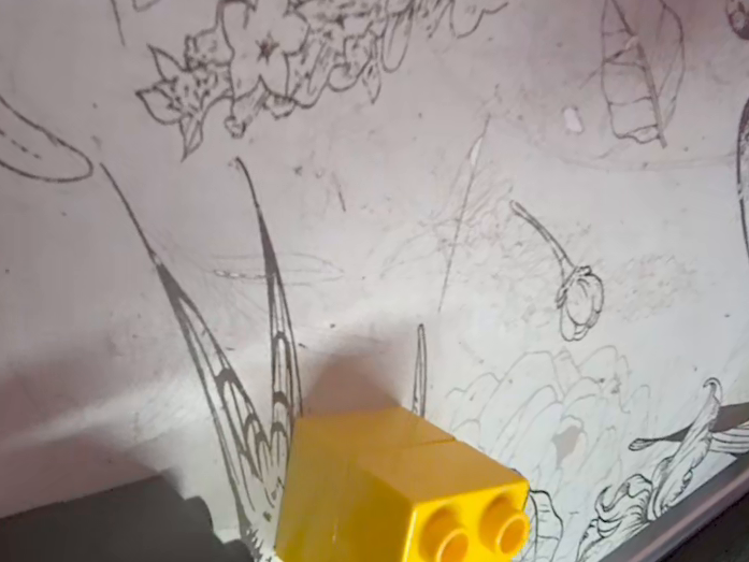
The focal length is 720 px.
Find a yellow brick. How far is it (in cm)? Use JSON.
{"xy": [404, 528], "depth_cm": 13.1}
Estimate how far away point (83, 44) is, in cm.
11.3
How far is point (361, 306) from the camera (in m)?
0.160
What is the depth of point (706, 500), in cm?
28.5
